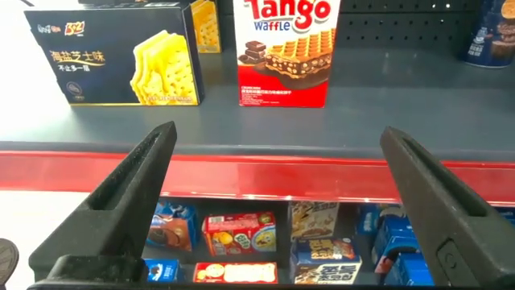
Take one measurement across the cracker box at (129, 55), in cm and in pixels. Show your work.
Actual size ≈ 16.8 cm
Opposite edges: (46, 58), (197, 53)
Apparent size = √((197 − 46)² + (58 − 53)²) = 151 px
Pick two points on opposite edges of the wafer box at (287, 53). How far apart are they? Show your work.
Actual size ≈ 9.6 cm
Opposite edges: (236, 53), (333, 53)
Apparent size = 333 − 236 = 97 px
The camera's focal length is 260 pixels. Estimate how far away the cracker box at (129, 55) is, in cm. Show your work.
Distance = focal length × actual size / apparent size = 260 × 16.8 / 151 = 28.9 cm
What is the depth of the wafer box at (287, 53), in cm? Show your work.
Distance = focal length × actual size / apparent size = 260 × 9.6 / 97 = 25.7 cm
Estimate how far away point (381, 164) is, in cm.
23.2
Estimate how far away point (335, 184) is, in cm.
24.1
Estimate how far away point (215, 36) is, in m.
0.429
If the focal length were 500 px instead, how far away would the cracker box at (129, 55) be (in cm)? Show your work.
Distance = focal length × actual size / apparent size = 500 × 16.8 / 151 = 55.6 cm
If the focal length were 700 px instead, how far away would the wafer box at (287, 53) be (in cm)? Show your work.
Distance = focal length × actual size / apparent size = 700 × 9.6 / 97 = 69.3 cm
